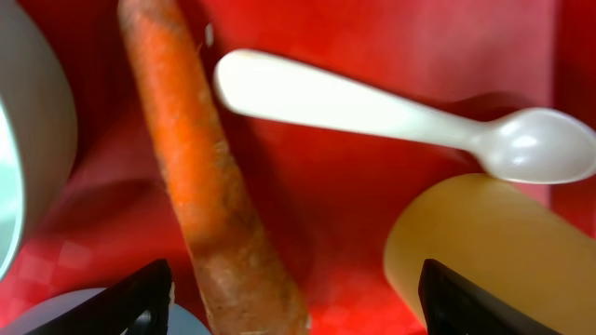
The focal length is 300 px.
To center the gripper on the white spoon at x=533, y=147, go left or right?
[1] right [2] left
[1]
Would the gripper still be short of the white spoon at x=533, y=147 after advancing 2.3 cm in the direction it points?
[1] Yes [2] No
[1]
